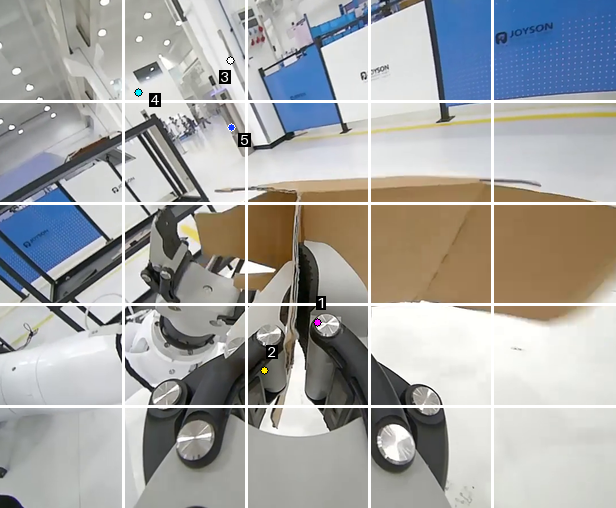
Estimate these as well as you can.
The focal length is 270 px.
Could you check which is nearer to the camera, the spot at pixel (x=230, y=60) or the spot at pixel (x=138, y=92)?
spot at pixel (x=230, y=60)
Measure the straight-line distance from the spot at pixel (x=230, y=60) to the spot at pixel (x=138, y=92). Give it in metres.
1.95
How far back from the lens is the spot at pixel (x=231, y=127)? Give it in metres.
4.19
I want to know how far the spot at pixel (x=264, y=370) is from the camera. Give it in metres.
0.08
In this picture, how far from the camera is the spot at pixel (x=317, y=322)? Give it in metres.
0.09
